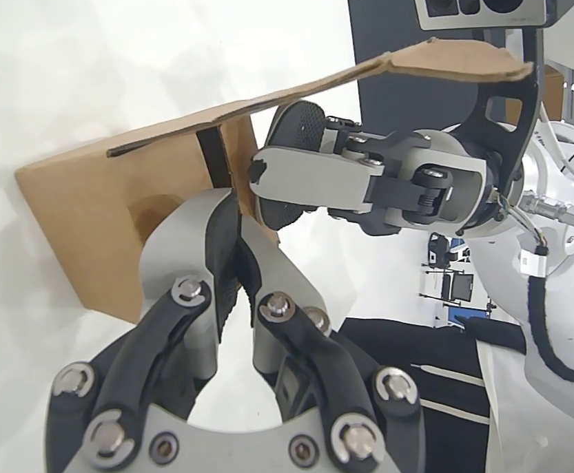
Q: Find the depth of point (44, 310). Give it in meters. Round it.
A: Roughly 0.15m from the viewpoint.
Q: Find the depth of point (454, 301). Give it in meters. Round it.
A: Roughly 5.76m from the viewpoint.
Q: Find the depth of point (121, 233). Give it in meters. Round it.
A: Roughly 0.12m from the viewpoint.
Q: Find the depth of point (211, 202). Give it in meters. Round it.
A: Roughly 0.11m from the viewpoint.
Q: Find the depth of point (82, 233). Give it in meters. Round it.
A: Roughly 0.13m from the viewpoint.
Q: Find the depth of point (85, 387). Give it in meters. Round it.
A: Roughly 0.07m from the viewpoint.
